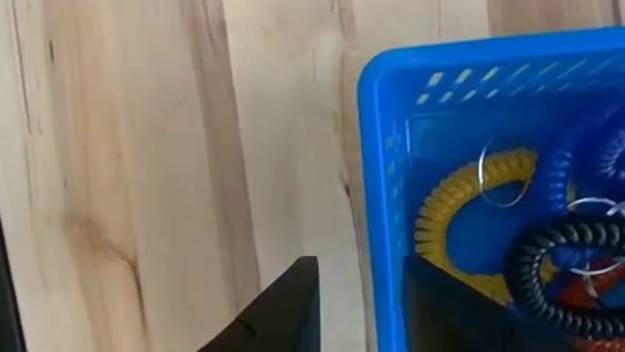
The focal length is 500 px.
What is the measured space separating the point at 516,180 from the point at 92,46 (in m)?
0.15

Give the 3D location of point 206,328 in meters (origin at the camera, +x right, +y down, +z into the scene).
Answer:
(-0.039, 0.056, 0.182)

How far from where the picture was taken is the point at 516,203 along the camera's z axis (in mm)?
165

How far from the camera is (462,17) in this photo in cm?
16.5

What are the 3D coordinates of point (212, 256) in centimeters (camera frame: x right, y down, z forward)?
(-3.6, 2.9, 18.0)

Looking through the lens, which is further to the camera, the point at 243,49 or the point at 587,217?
the point at 243,49

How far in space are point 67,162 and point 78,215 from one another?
0.78 inches

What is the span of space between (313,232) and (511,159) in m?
0.07

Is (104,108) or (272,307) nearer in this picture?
(272,307)

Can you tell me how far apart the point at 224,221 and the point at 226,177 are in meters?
0.02

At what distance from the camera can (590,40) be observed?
11.0 cm

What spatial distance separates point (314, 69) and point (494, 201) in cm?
7.6

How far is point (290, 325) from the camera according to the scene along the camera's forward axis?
72 millimetres

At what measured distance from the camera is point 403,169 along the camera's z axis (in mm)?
166

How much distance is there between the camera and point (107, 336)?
186 mm

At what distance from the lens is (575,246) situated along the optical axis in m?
0.14

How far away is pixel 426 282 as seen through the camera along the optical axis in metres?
0.09

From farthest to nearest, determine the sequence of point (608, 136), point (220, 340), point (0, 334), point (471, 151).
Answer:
point (0, 334), point (471, 151), point (608, 136), point (220, 340)

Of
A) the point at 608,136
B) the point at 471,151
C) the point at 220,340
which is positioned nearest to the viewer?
the point at 220,340

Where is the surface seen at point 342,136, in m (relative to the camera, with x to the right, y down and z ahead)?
(0.010, -0.014, 0.172)

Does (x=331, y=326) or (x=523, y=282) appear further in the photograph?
(x=331, y=326)

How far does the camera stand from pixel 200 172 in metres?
0.18

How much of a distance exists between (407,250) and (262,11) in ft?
0.31
